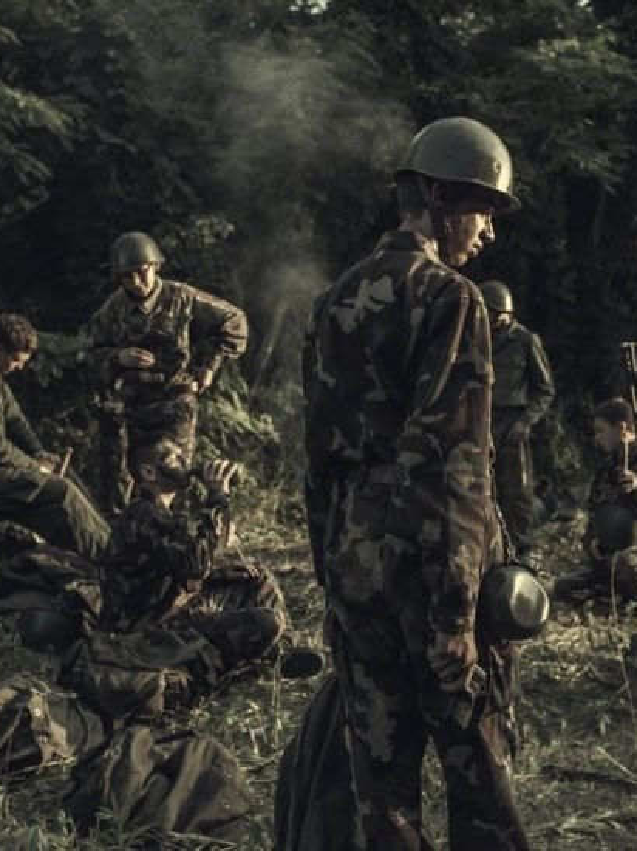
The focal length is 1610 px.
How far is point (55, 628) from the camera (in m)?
6.46
